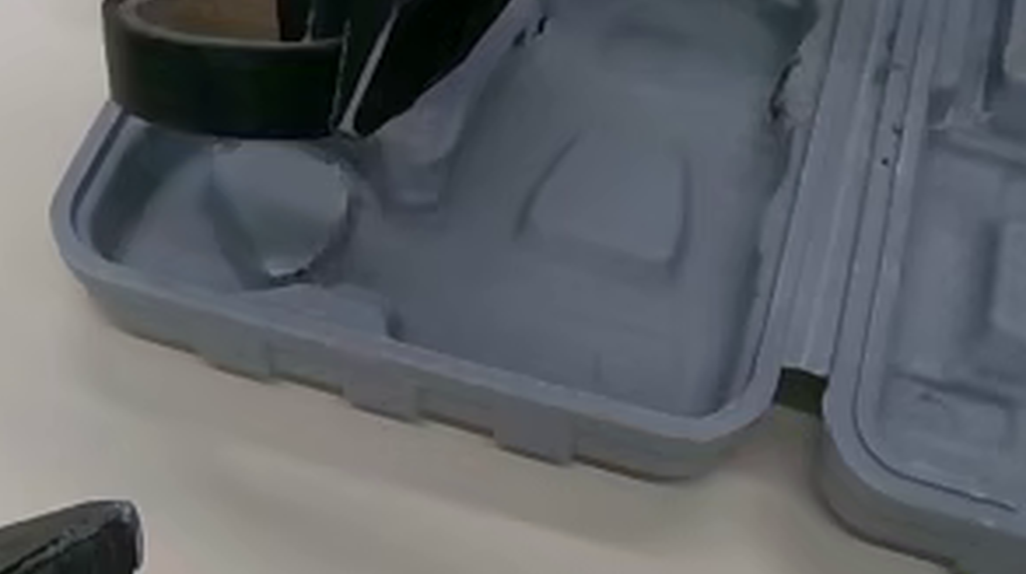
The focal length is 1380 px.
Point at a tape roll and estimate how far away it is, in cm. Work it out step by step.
Pixel: (201, 61)
Edges: (106, 52), (337, 52)
Span in the image = 337 − 106 = 231 px
Physical span ≈ 3.1 cm
Depth = focal length × physical span ÷ span in the image = 1380 × 3.1 ÷ 231 = 18.5 cm
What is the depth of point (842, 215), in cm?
23.3
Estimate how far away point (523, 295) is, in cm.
23.4
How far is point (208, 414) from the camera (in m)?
0.22
